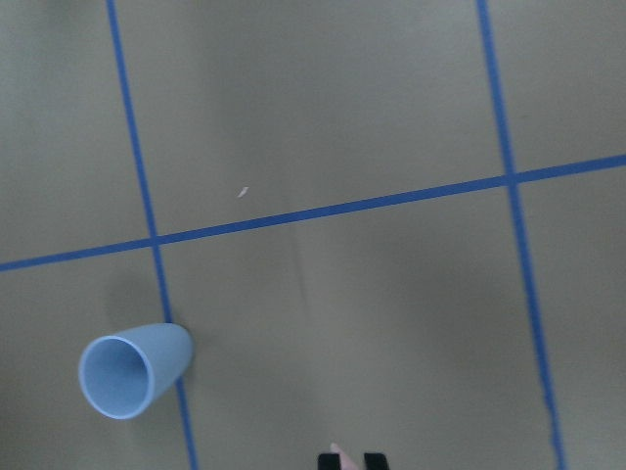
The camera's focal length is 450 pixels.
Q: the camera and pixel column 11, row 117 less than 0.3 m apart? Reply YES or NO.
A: NO
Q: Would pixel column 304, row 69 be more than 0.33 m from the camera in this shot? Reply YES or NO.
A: YES
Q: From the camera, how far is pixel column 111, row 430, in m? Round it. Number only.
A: 0.56
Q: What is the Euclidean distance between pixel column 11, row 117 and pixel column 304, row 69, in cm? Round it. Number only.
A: 39
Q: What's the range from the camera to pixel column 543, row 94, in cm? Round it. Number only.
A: 43
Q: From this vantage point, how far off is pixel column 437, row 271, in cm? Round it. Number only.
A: 46
